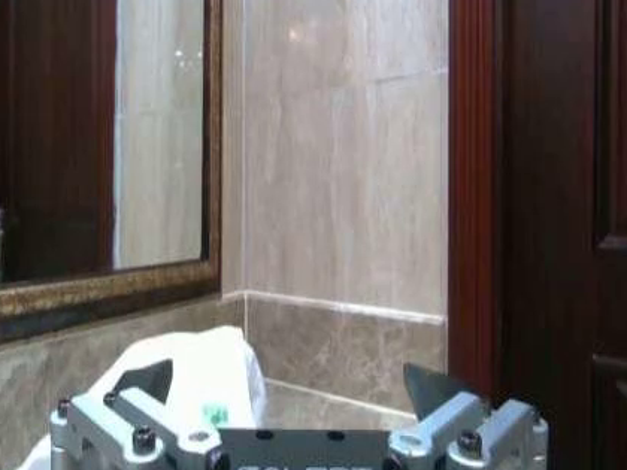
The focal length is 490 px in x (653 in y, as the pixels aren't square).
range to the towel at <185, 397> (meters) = 0.480
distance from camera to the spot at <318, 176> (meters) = 0.875
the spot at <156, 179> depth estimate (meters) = 1.041
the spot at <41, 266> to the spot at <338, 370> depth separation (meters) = 0.491
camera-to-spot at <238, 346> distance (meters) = 0.589
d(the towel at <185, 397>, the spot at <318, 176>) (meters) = 0.463
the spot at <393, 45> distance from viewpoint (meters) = 0.818
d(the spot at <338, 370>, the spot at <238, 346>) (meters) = 0.294
